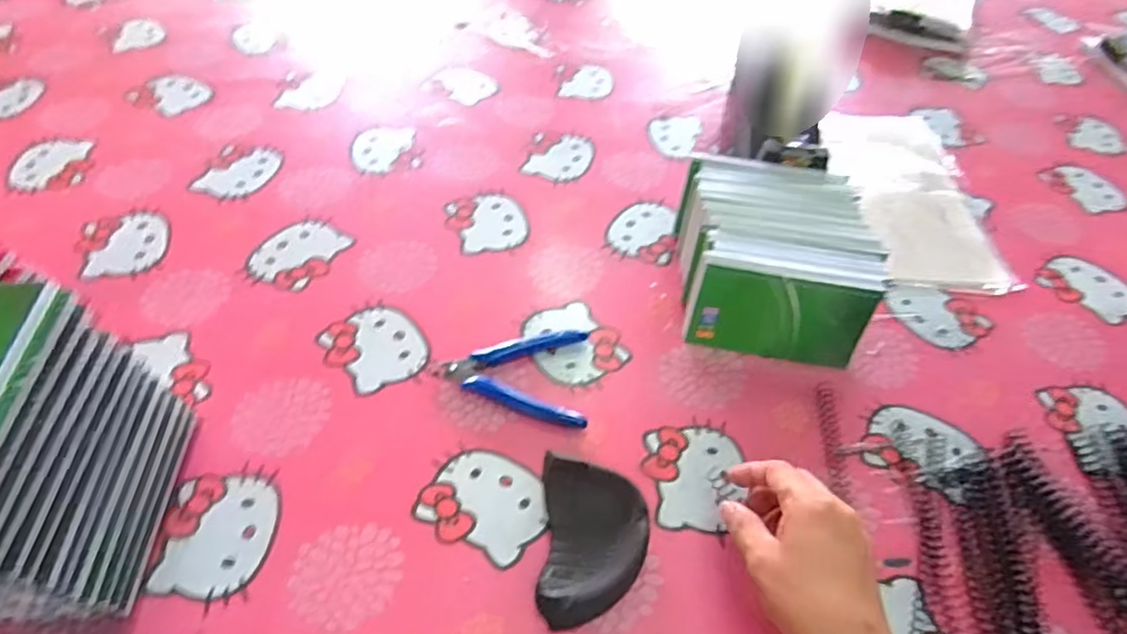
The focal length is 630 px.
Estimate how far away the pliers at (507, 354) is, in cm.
49.3
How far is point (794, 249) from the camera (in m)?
0.483
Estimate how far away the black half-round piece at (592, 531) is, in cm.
39.9
